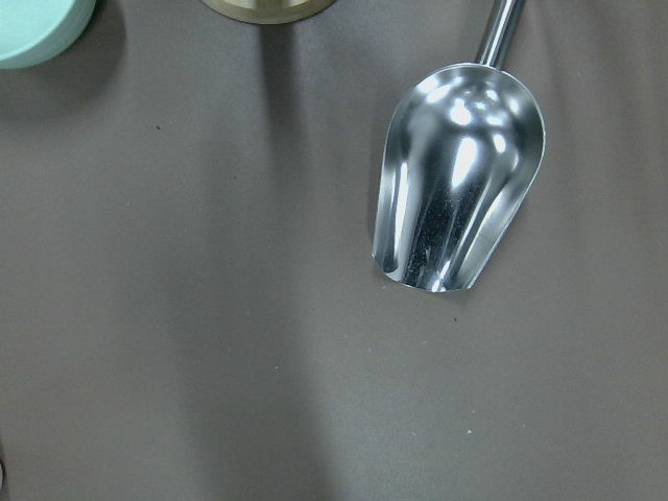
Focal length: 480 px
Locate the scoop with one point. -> (460, 177)
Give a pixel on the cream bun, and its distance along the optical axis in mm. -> Not in the image
